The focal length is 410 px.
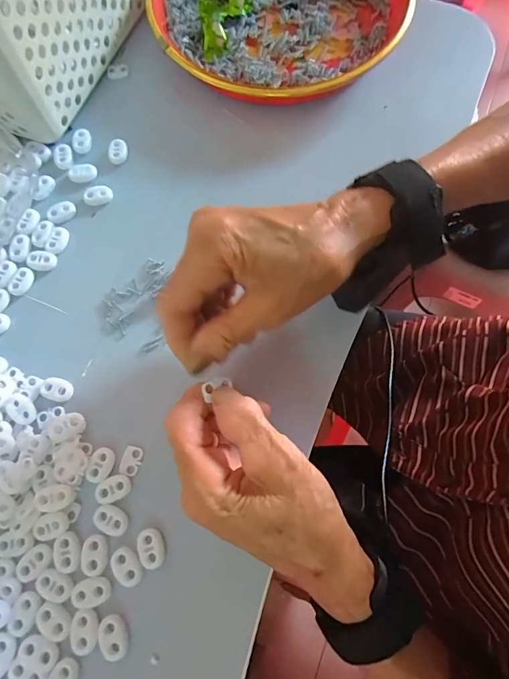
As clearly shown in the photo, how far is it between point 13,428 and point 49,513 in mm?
62

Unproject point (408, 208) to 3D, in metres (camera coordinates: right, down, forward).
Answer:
(0.079, -0.067, 0.210)

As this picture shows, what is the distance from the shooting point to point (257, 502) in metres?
0.192

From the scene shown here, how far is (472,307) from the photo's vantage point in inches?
30.60

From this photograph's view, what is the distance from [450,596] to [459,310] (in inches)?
24.22

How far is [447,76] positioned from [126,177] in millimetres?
306

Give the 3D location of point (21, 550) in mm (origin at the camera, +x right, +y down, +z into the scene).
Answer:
(-138, 125, 242)

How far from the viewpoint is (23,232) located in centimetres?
31.2

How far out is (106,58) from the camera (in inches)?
13.75

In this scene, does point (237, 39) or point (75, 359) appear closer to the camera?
point (75, 359)

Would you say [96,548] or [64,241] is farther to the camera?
[64,241]

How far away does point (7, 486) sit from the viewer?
0.248 meters

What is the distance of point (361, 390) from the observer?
0.499 meters

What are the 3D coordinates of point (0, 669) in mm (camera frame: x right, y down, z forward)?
(-138, 180, 223)

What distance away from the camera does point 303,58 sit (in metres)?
0.351

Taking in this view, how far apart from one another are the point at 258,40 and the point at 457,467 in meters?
0.391

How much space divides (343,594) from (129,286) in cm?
23.5

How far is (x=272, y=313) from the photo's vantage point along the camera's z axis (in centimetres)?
20.6

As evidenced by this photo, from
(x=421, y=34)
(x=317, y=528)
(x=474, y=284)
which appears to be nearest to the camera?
(x=317, y=528)

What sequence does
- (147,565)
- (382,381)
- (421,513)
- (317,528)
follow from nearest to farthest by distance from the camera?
(317,528), (147,565), (421,513), (382,381)

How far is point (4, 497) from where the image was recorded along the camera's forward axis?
24.7cm

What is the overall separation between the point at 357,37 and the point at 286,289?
0.295m

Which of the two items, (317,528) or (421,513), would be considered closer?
(317,528)
